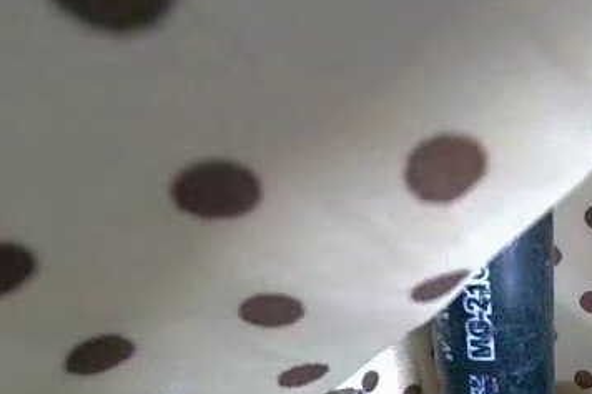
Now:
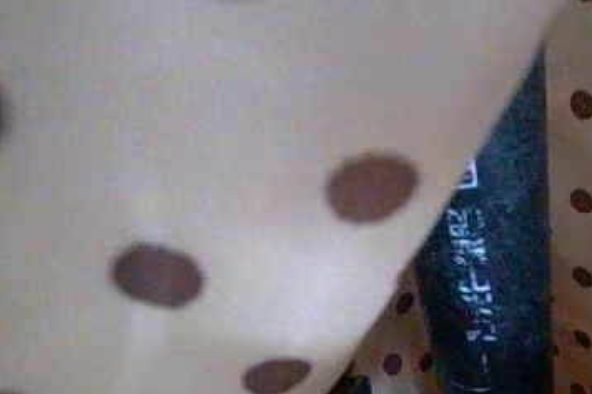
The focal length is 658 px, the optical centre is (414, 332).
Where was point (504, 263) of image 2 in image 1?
moved
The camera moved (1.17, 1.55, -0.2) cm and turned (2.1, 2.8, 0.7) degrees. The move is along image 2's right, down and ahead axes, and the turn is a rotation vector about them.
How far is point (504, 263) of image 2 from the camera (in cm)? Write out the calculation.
Match in image 1: it moved, so can't triangulate
Estimated depth ~ 8.1 cm
